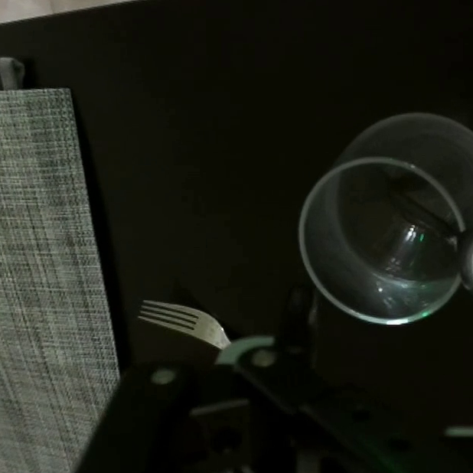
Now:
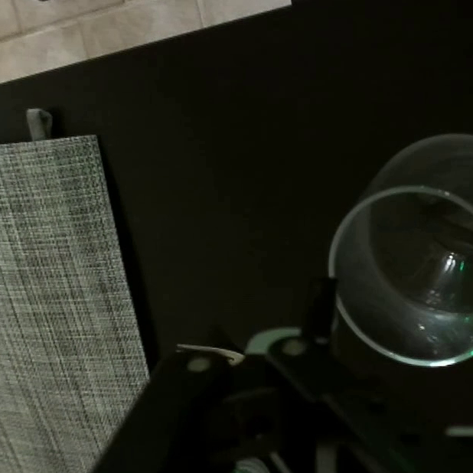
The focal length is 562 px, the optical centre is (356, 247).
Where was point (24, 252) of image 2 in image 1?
out of view
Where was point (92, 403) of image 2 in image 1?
[53, 355]
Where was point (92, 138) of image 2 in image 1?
[66, 91]
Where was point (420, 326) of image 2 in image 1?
[379, 289]
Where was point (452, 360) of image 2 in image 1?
[406, 319]
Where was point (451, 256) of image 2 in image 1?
[412, 228]
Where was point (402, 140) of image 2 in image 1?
[372, 115]
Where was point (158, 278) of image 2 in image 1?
[125, 235]
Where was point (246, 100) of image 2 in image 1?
[224, 66]
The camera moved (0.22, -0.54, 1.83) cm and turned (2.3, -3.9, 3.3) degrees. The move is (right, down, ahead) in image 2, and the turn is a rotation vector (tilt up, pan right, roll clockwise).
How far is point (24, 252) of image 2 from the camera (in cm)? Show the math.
In image 1: out of view, so can't triangulate
Depth by eye ≈ 40.4 cm
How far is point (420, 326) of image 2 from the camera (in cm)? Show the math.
In image 1: (379, 289)
Lens distortion: small
Without the rotation = (379, 289) rotated by (-2.3, 3.9, -3.3) degrees = (421, 310)
Disparity in y = 310 - 326 = -16 px
Pixels from centre = 310 - 247 = 63 px
Depth = (focal length × move down - pixels from centre × move ahead) / disparity = (562 × (-0.54) - 63 × 1.83) / (-16) = (-303.48 - 115.29) / (-16) = -418.77 / (-16) = 26.2 cm
